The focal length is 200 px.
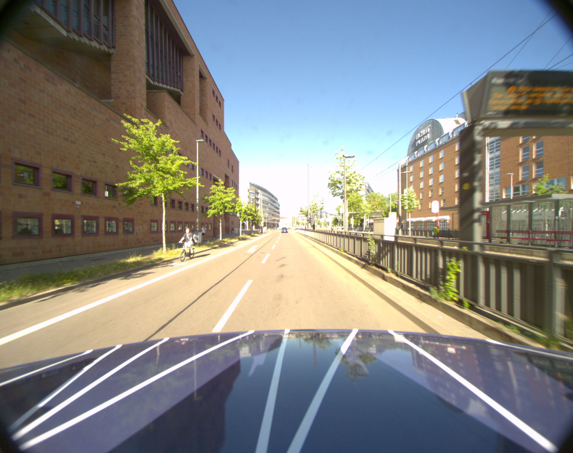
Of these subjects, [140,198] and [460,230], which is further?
[140,198]

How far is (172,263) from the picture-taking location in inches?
413

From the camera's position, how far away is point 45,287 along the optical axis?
5.78 meters

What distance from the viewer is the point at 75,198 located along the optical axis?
957 centimetres

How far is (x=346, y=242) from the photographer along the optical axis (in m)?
8.68

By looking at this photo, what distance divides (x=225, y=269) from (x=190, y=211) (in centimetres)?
1444

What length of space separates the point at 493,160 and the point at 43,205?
52.8m

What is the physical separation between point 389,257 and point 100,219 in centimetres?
1391

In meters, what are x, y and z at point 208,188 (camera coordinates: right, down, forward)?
(-9.81, -5.03, 24.94)

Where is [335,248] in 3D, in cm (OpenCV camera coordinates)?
(257, 102, 1071)

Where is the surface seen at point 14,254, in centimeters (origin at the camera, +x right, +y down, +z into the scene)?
(-1009, 94, 744)

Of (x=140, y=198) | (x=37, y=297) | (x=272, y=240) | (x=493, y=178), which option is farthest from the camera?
(x=493, y=178)

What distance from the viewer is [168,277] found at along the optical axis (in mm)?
7423

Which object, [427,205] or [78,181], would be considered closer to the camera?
[78,181]

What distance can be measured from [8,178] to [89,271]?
431 centimetres

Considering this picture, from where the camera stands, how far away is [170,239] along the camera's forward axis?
55.7ft

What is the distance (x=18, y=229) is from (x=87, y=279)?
4.18 meters

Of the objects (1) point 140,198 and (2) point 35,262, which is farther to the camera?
(1) point 140,198

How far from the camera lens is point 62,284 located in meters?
5.92

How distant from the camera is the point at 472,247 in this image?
114 inches

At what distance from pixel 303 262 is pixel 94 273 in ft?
26.1

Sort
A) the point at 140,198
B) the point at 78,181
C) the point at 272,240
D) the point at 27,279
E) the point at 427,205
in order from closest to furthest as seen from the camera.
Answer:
the point at 27,279 → the point at 78,181 → the point at 140,198 → the point at 272,240 → the point at 427,205

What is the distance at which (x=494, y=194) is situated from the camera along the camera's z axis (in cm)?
3395
